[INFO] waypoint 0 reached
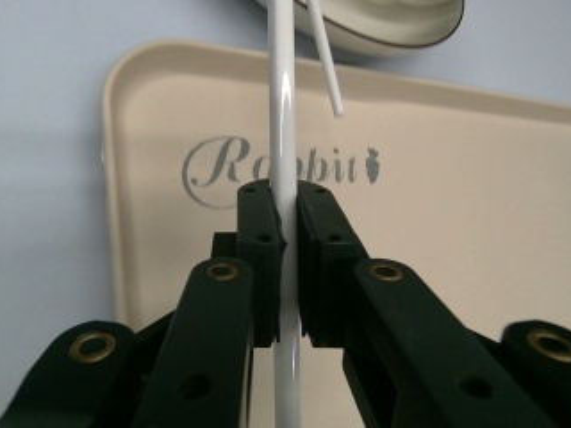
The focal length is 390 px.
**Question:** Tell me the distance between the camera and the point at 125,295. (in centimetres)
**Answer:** 11.9 centimeters

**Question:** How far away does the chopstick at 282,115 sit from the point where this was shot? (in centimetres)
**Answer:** 10.6 centimeters

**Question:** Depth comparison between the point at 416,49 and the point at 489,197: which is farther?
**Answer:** The point at 489,197

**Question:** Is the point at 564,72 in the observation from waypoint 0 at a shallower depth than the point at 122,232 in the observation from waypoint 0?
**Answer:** No

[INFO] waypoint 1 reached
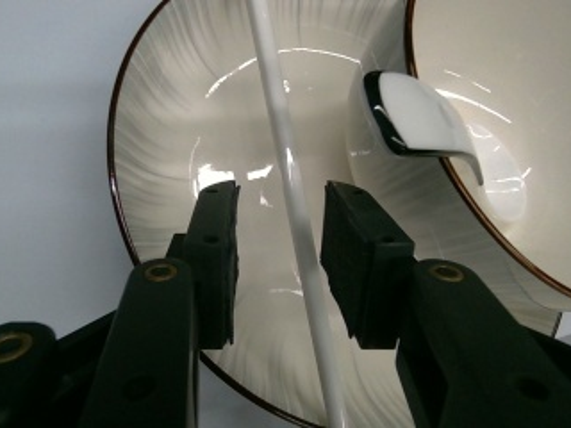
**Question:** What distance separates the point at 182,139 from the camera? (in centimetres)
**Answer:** 13.6 centimeters

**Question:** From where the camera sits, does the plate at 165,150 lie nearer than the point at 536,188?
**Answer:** Yes

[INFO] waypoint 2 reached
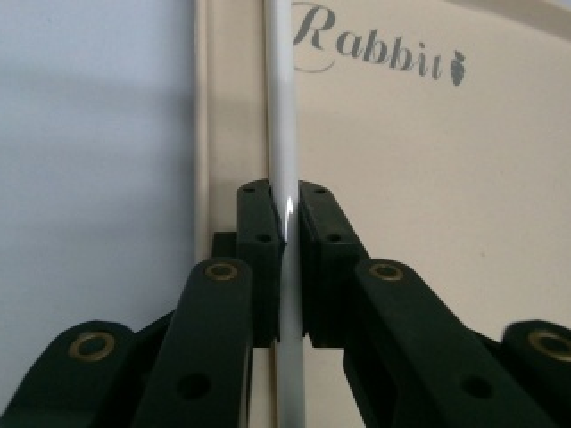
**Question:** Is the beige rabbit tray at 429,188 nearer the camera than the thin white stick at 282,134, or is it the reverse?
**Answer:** The thin white stick

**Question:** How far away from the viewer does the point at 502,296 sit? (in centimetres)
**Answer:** 16.1 centimeters

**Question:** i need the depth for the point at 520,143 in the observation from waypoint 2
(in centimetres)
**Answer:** 19.1 centimeters

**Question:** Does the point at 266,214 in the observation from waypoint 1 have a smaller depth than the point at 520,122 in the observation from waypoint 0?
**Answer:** Yes

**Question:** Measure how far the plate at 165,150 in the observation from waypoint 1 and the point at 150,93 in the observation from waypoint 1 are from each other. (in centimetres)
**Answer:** 1.9 centimeters

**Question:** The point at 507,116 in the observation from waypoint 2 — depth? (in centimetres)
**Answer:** 19.2 centimeters

